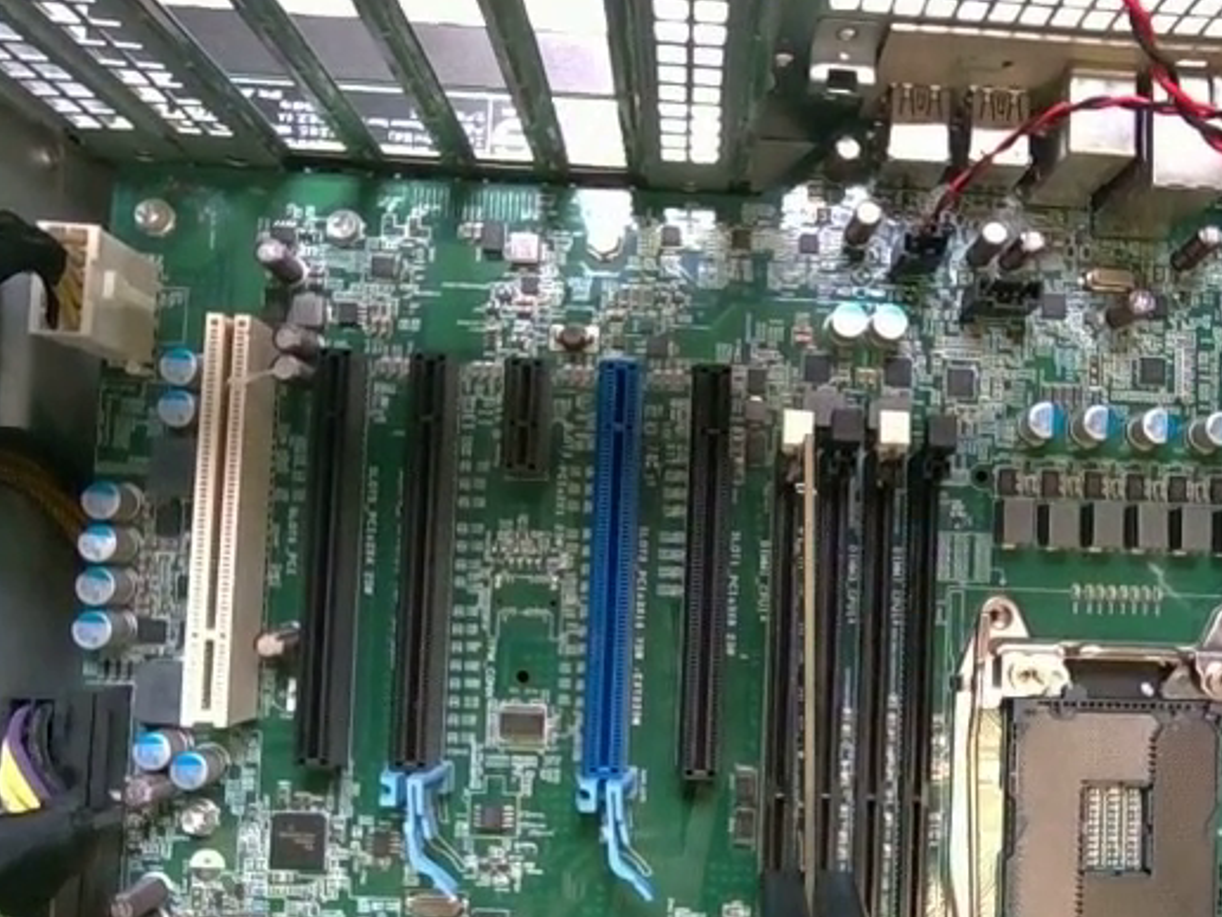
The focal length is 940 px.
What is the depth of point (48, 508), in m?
0.195
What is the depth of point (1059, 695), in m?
0.213
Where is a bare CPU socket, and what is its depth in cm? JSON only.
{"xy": [1116, 797], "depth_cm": 21.4}
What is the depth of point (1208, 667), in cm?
21.3
